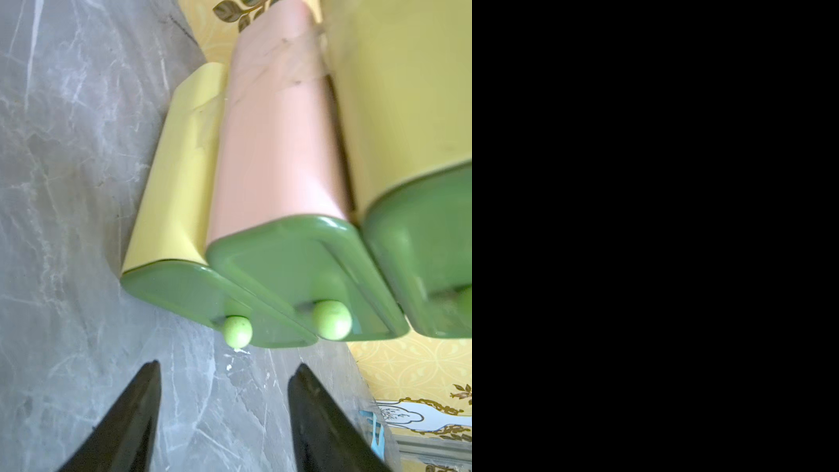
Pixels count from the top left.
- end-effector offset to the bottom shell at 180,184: 0.026 m left, 0.035 m up, 0.102 m forward
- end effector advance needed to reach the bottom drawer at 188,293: 0.071 m
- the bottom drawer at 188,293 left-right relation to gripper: Left
